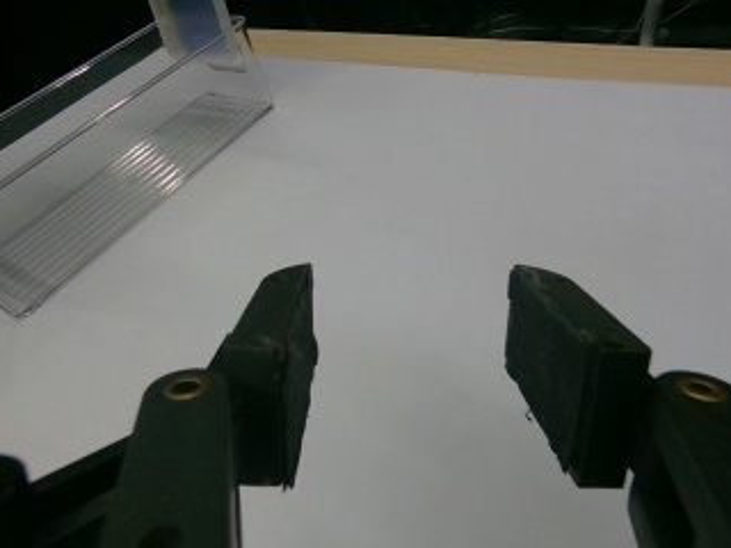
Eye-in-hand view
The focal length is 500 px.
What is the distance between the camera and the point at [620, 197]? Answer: 0.262 metres
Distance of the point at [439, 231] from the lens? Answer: 0.276 metres
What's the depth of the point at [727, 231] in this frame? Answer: 0.232 metres
